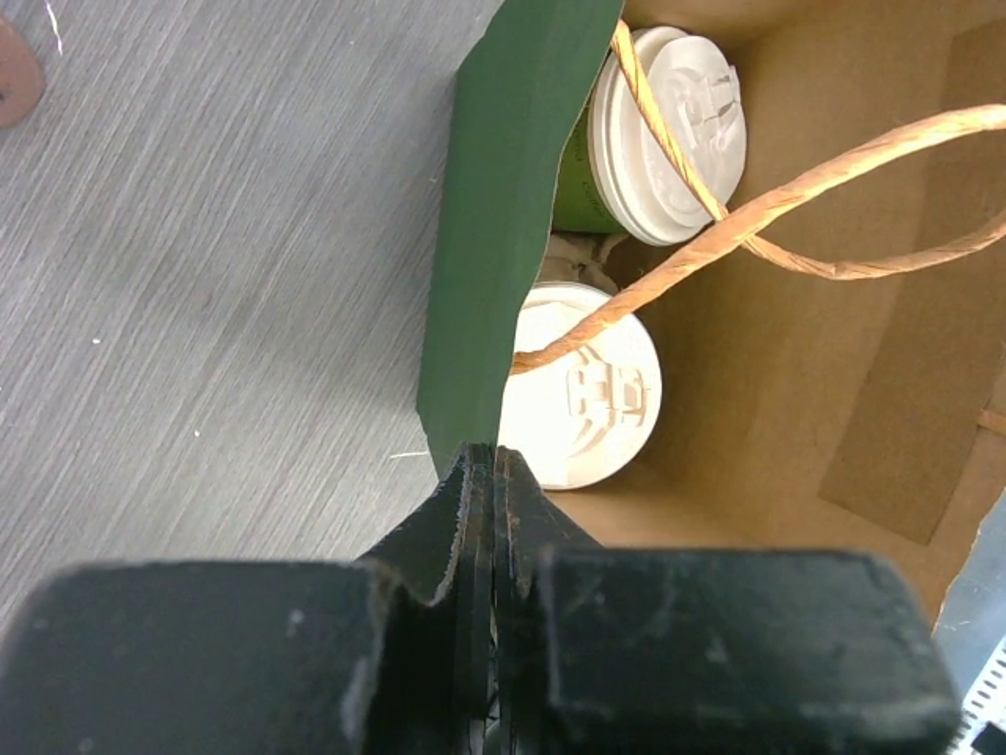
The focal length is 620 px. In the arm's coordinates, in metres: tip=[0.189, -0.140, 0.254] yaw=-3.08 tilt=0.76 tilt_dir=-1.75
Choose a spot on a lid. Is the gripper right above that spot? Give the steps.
Lid: at (577, 417)
Where the gripper would land: (407, 354)
Offset right in the picture ≈ 0.058 m
Offset up in the picture ≈ -0.014 m
Picture right, in the arm's axes = (cos(yaw), sin(yaw)) = (cos(-3.08), sin(-3.08)) = (-0.998, -0.062)
Picture up, in the arm's axes = (-sin(yaw), cos(yaw)) = (0.062, -0.998)
Move = offset right · picture right + offset up · picture up = 0.058 · (-0.998, -0.062) + (-0.014) · (0.062, -0.998) = (-0.059, 0.010) m
New position = tip + move = (0.189, -0.140) + (-0.059, 0.010) = (0.130, -0.130) m
Length of the move = √((-0.059)² + 0.010²) = 0.060 m
Lined up (within 0.02 m)? 0.060 ≥ 0.02, so no
